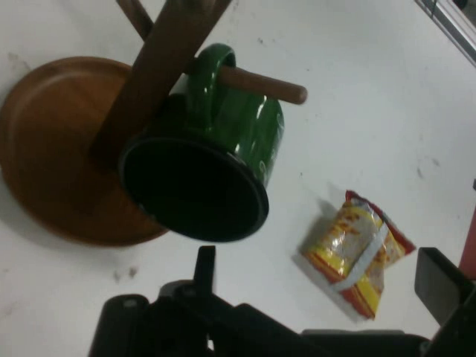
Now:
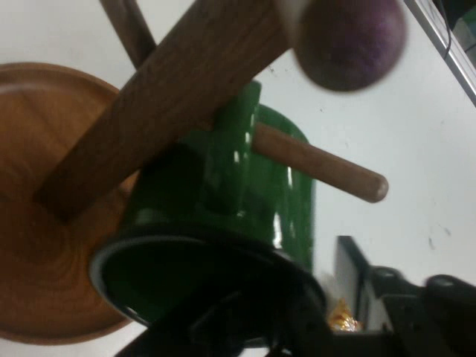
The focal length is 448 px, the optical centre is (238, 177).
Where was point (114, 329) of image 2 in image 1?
[156, 236]
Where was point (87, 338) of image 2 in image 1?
[138, 243]
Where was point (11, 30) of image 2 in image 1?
[56, 35]
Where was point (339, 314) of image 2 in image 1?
[332, 228]
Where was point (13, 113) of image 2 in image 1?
[67, 94]
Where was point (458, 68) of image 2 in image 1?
[449, 22]
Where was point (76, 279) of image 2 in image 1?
[125, 205]
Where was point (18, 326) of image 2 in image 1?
[90, 236]
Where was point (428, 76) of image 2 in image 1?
[410, 31]
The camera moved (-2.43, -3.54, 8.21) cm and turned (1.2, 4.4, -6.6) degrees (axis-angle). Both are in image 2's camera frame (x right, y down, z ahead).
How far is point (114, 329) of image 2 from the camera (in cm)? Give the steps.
In image 1: (156, 236)
Lens distortion: small
Corrected for the turn = (156, 236) rotated by (-1.2, -4.4, 6.6) degrees = (113, 235)
Parallax in y = 235 - 329 = -94 px
Pixels from centre = 235 - 177 = 58 px
Depth = (focal length * move down - pixels from centre * move ahead) / parallax = (448 * (-3.54) - 58 * 8.21) / (-94) = (-1585.92 - 476.18) / (-94) = -2062.1 / (-94) = 21.9 cm
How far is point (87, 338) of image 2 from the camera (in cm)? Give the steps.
In image 1: (138, 243)
Lens distortion: small
Corrected for the turn = (138, 243) rotated by (-1.2, -4.4, 6.6) degrees = (93, 240)
Parallax in y = 240 - 338 = -98 px
Pixels from centre = 240 - 177 = 63 px
Depth = (focal length * move down - pixels from centre * move ahead) / parallax = (448 * (-3.54) - 63 * 8.21) / (-98) = (-1585.92 - 517.23) / (-98) = -2103.15 / (-98) = 21.5 cm
